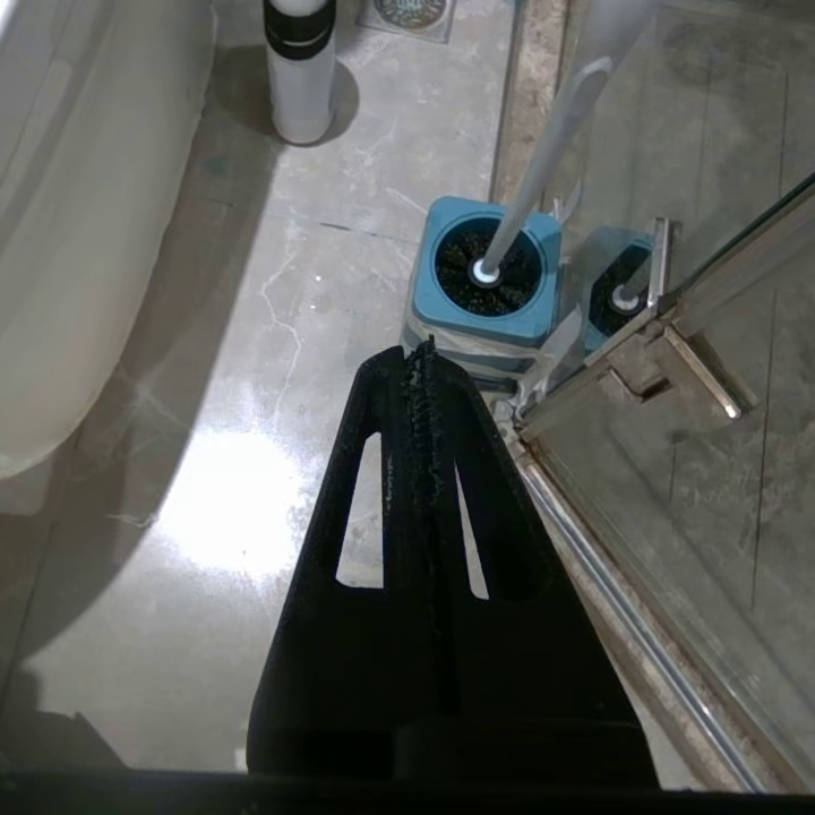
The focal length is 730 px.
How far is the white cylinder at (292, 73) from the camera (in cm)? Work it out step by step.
True size ≈ 6.0 cm
Endpoints: (268, 73), (335, 73)
Size in the image = 335 − 268 = 67 px
Depth = focal length × true size / size in the image = 730 × 6.0 / 67 = 65.4 cm
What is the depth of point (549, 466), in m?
0.599
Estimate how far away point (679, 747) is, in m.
0.594
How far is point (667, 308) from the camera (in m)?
0.338
